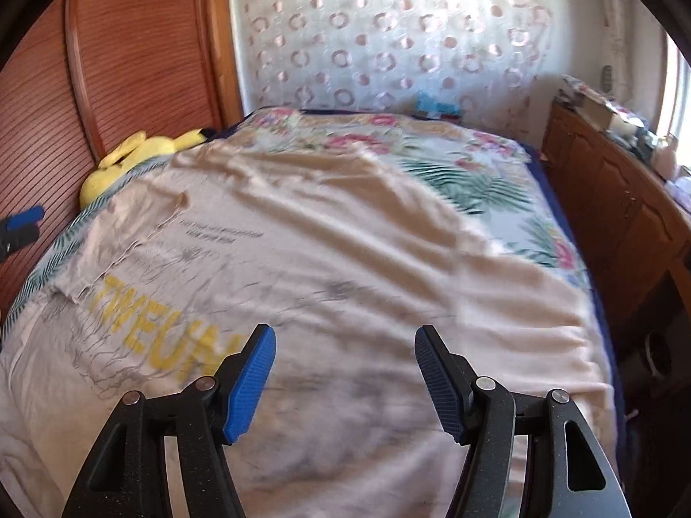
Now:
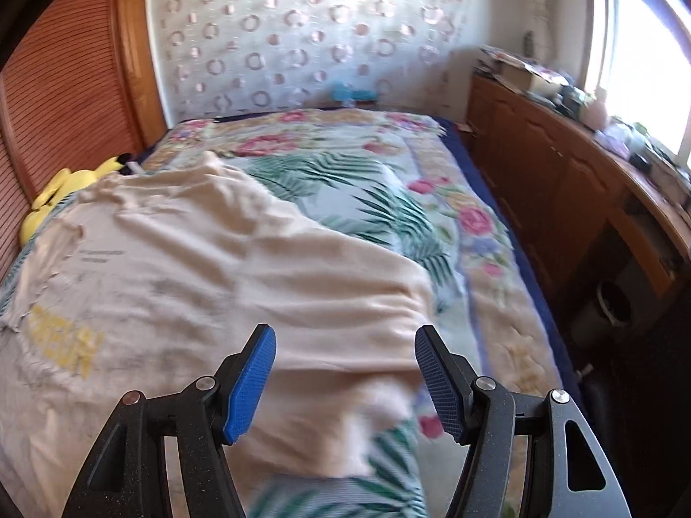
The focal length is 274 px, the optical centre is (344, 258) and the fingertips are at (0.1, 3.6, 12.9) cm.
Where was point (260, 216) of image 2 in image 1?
[456, 230]
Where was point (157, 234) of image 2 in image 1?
[314, 223]
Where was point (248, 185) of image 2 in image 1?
[423, 190]
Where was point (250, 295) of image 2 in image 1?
[469, 315]
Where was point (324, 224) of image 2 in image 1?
[508, 248]
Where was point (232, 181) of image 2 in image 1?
[402, 181]
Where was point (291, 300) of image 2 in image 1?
[505, 324]
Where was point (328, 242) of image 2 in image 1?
[529, 271]
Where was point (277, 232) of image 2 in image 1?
[482, 251]
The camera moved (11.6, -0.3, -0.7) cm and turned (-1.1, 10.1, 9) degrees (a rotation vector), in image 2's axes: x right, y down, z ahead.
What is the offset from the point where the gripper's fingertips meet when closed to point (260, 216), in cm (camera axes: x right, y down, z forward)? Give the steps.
Match in image 1: (456, 230)
Lens distortion: small
Corrected for the turn = (456, 230) rotated by (1.1, -10.1, -9) degrees = (398, 214)
Shift in x = 398 - 260 = 138 px
Pixels from centre = 398 - 344 = 54 px
Depth = (focal length · move right - pixels from centre · move ahead) / shift = (274 · 11.6 - 54 · (-0.7)) / 138 = (3178.4 - (-37.8)) / 138 = 3216.2 / 138 = 23.3 cm
Right of the camera ≈ -7.5 cm
Down from the camera ≈ -3.8 cm
From the fingertips = (right, down, depth) - fingertips = (-7.5, -3.8, 23.3) - (0.1, 3.6, 12.9) = (-7.6, -7.4, 10.4) cm
If I closed now, would that point be between the fingertips? no
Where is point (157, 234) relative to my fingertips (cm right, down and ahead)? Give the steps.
Match in image 1: (314, 223)
Lens distortion: too large to triangulate
Estimated depth ≈ 22.6 cm
Right of the camera ≈ -18.7 cm
Down from the camera ≈ -2.4 cm
From the fingertips = (right, down, depth) - fingertips = (-18.7, -2.4, 22.6) - (0.1, 3.6, 12.9) = (-18.8, -6.0, 9.7) cm
If I closed now, would that point be between the fingertips? no
